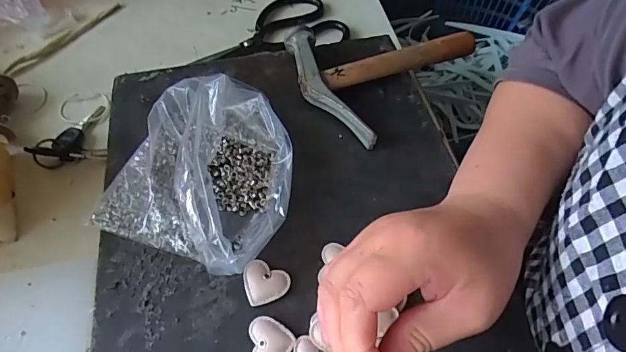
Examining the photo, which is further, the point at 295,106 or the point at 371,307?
the point at 295,106

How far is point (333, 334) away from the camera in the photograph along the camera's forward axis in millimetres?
210

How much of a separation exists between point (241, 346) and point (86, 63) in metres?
0.369

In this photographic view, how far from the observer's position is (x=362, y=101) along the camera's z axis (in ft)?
1.280

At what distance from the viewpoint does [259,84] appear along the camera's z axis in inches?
15.97

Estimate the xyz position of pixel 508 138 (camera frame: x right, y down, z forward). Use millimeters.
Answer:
(137, -26, 301)

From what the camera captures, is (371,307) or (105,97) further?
(105,97)

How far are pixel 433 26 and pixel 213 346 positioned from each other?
30.85 inches

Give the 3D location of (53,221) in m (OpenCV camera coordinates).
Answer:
(-0.231, 0.040, 0.355)

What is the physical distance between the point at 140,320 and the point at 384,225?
0.188 metres

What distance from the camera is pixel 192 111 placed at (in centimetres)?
34.2

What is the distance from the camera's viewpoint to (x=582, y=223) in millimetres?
224

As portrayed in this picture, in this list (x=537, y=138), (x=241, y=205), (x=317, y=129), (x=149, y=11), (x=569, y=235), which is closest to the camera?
(x=569, y=235)

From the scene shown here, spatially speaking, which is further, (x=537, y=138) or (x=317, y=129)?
(x=317, y=129)

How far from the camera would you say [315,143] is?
37.0cm

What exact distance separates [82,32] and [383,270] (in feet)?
1.571

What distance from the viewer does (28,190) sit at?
37.1 cm

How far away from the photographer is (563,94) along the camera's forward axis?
30.2 centimetres

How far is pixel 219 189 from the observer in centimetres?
34.2

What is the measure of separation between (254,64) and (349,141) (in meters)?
0.135

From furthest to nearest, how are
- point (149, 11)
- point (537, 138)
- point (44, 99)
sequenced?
point (149, 11), point (44, 99), point (537, 138)

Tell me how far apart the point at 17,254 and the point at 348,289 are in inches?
11.81

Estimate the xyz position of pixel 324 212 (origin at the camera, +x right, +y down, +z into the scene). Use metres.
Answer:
(0.009, 0.029, 0.338)
